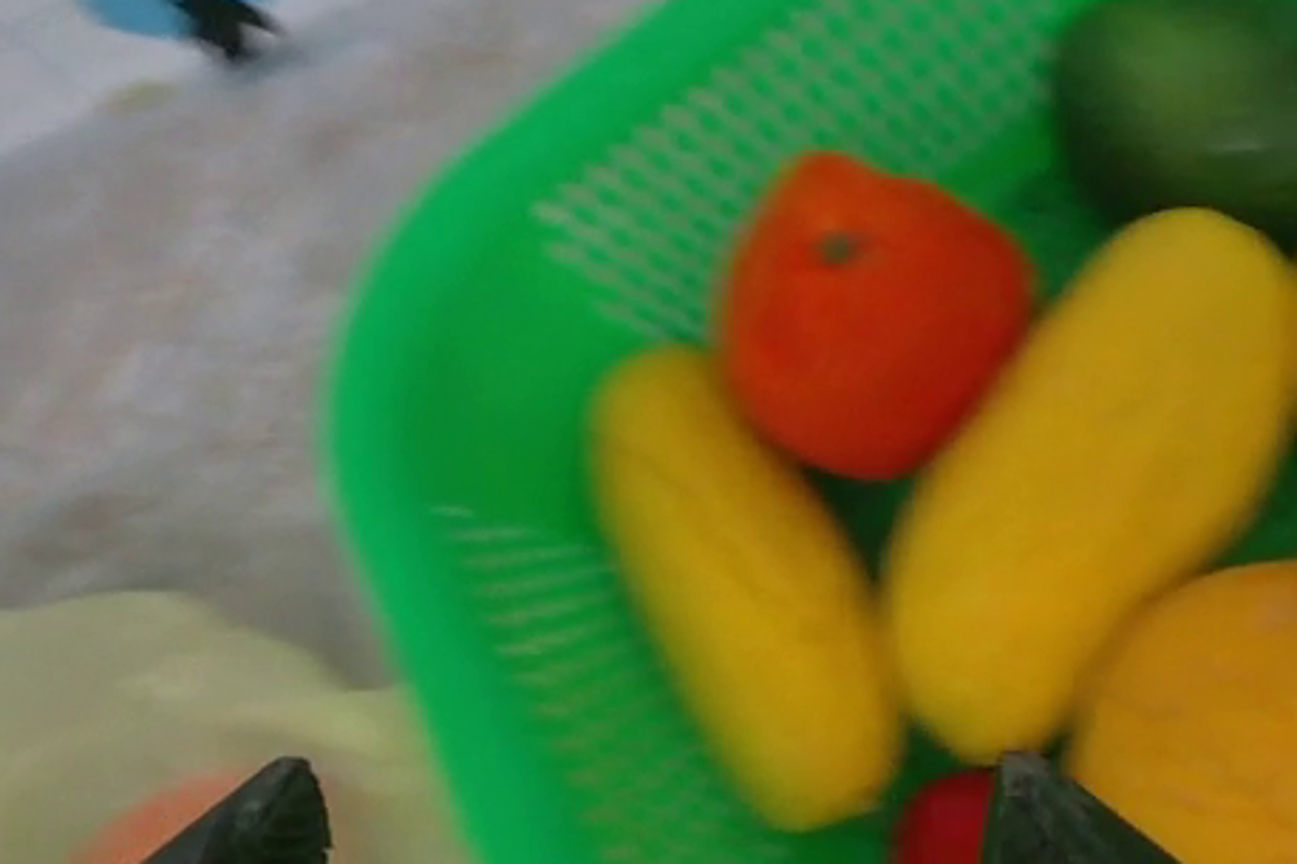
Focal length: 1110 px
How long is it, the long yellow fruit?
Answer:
Around 118 mm, longest side.
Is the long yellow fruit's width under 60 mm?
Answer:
Yes.
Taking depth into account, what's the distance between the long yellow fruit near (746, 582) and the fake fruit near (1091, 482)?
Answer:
It comes to 73 mm.
